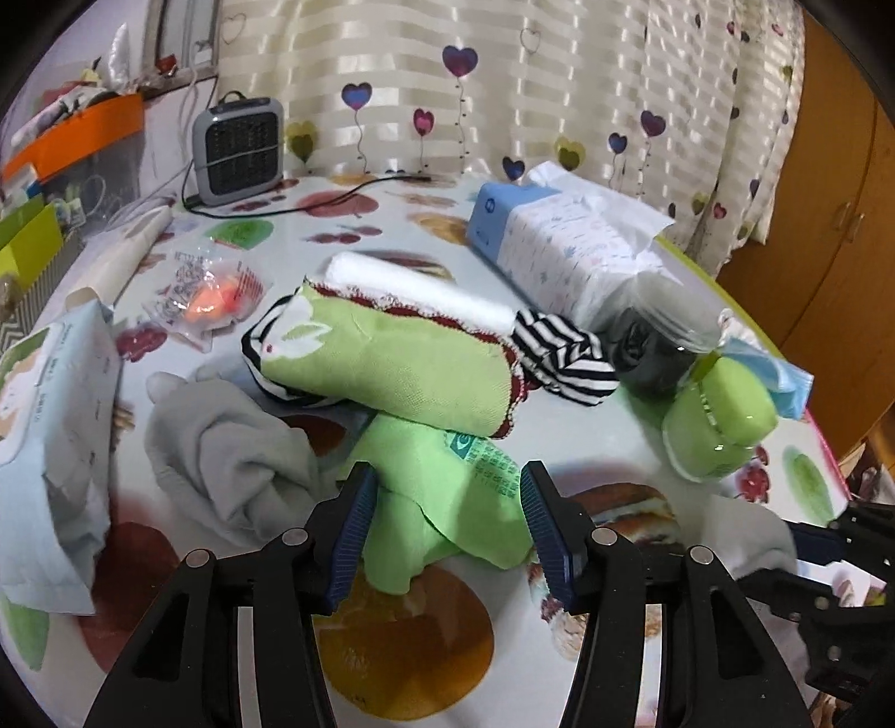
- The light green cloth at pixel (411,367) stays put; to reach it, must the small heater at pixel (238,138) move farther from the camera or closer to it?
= closer
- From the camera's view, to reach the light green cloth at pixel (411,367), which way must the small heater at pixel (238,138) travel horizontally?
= right
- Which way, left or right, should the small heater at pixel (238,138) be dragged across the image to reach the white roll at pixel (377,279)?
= right
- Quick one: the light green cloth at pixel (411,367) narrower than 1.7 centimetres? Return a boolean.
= false
